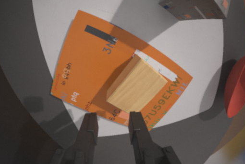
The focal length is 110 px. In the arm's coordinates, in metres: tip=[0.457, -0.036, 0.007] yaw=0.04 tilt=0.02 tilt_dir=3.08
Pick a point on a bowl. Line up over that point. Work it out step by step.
Bowl: at (230, 84)
Going straight down, the gripper lands at: (113, 98)
Error right in the picture ≈ 0.215 m
Error up in the picture ≈ 0.022 m
Picture right, in the arm's axes = (cos(yaw), sin(yaw)) = (cos(0.04), sin(0.04)) = (0.999, 0.040)
Picture up, in the arm's axes = (-sin(yaw), cos(yaw)) = (-0.040, 0.999)
Move = error right · picture right + error up · picture up = 0.215 · (0.999, 0.040) + 0.022 · (-0.040, 0.999) = (0.214, 0.031) m
New position = tip + move = (0.457, -0.036) + (0.214, 0.031) = (0.671, -0.005) m
Distance to move = √(0.214² + 0.031²) = 0.216 m
Already lined up (within 0.02 m)? 0.216 ≥ 0.02, so no
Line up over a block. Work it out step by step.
Block: at (135, 86)
Going straight down, the gripper lands at: (113, 98)
Error right in the picture ≈ 0.022 m
Error up in the picture ≈ 0.031 m
Picture right, in the arm's axes = (cos(yaw), sin(yaw)) = (cos(0.04), sin(0.04)) = (0.999, 0.040)
Picture up, in the arm's axes = (-sin(yaw), cos(yaw)) = (-0.040, 0.999)
Move = error right · picture right + error up · picture up = 0.022 · (0.999, 0.040) + 0.031 · (-0.040, 0.999) = (0.021, 0.032) m
New position = tip + move = (0.457, -0.036) + (0.021, 0.032) = (0.478, -0.004) m
Distance to move = √(0.021² + 0.032²) = 0.038 m
Already lined up (within 0.02 m)? 0.038 ≥ 0.02, so no
